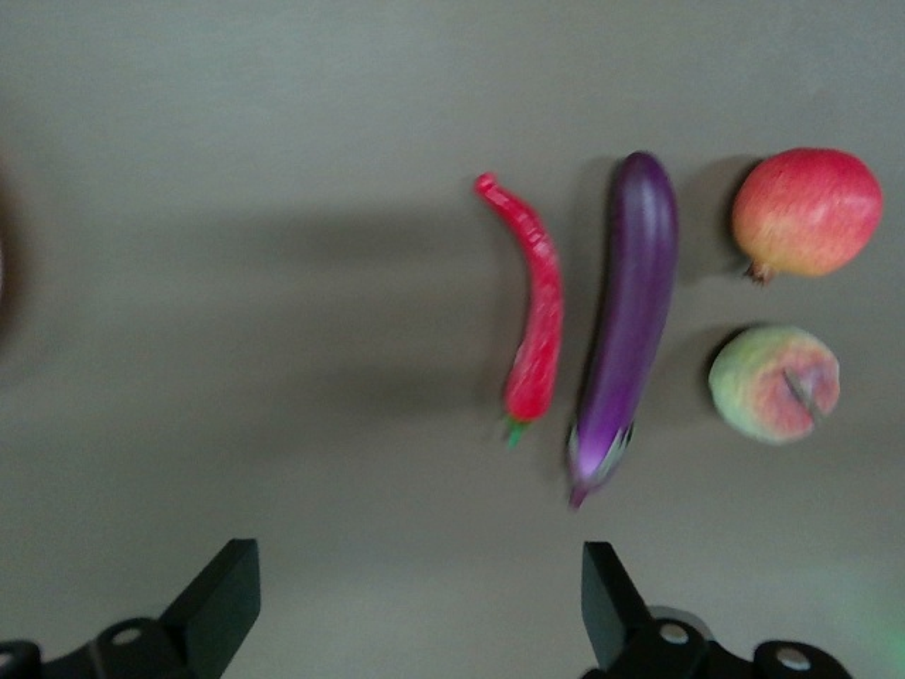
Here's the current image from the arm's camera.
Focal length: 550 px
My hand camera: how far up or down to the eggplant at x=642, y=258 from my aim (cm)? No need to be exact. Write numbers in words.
Ten centimetres up.
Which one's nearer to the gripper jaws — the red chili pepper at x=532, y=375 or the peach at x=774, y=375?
The red chili pepper.
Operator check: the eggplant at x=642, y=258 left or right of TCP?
Right.
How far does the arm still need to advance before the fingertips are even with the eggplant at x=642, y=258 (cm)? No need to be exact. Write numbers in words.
Seventeen centimetres.
